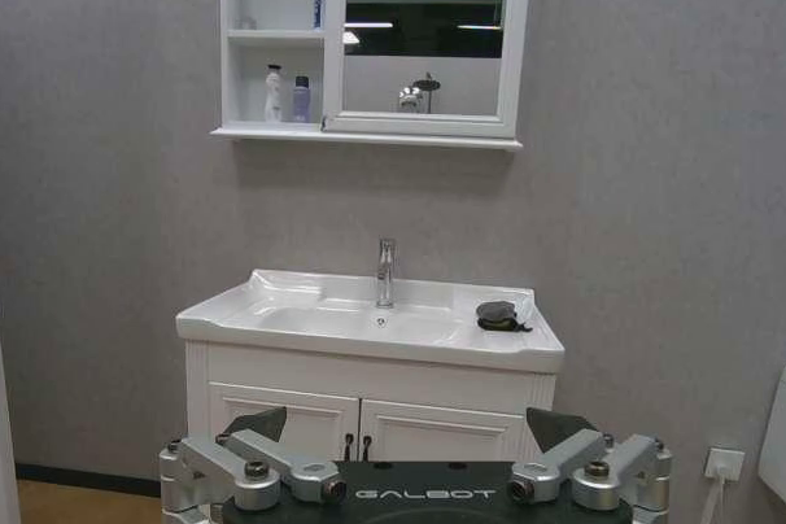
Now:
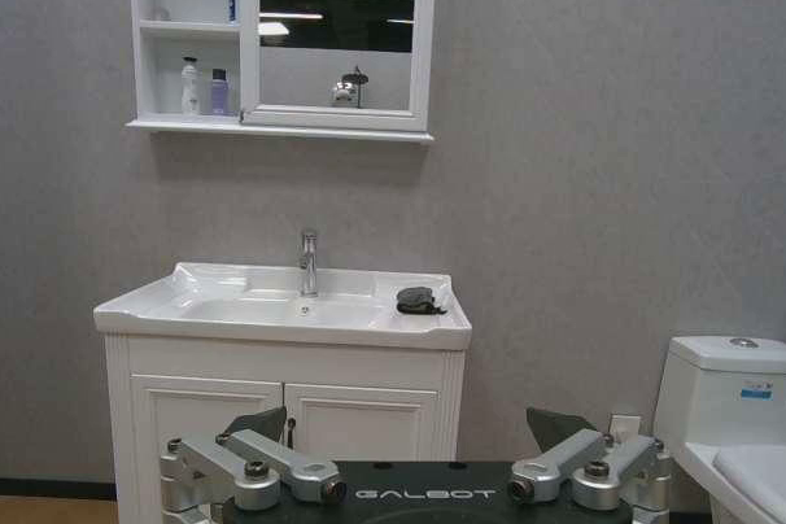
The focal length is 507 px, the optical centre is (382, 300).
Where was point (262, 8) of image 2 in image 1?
[347, 14]
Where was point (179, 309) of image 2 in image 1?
[255, 317]
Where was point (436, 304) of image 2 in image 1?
[519, 320]
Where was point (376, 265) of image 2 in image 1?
[455, 277]
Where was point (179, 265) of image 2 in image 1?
[255, 272]
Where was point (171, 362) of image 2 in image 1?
[249, 372]
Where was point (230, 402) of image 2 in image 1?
[302, 415]
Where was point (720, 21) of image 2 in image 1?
out of view
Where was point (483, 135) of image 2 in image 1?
[574, 141]
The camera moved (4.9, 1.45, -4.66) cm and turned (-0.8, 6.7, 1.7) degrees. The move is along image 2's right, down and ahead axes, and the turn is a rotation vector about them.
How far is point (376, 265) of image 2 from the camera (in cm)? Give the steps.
Same point in image 1: (455, 277)
Lens distortion: small
With the camera's turn undone = (455, 277) rotated by (0.8, -6.7, -1.7) degrees = (394, 269)
Parallax in x = 394 - 376 = 18 px
Pixels from centre = 394 - 382 = 12 px
Depth = (focal length * move right - pixels from centre * move ahead) / parallax = (507 * 4.9 - 12 * (-4.66)) / 18 = (2484.3 - (-55.92)) / 18 = 2540.22 / 18 = 141.1 cm
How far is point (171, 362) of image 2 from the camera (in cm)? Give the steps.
Same point in image 1: (249, 372)
Lens distortion: small
With the camera's turn undone = (249, 372) rotated by (0.8, -6.7, -1.7) degrees = (186, 372)
Parallax in x = 186 - 171 = 15 px
Pixels from centre = 186 - 382 = -196 px
Depth = (focal length * move right - pixels from centre * move ahead) / parallax = (507 * 4.9 - (-196) * (-4.66)) / 15 = (2484.3 - 913.36) / 15 = 1570.94 / 15 = 104.7 cm
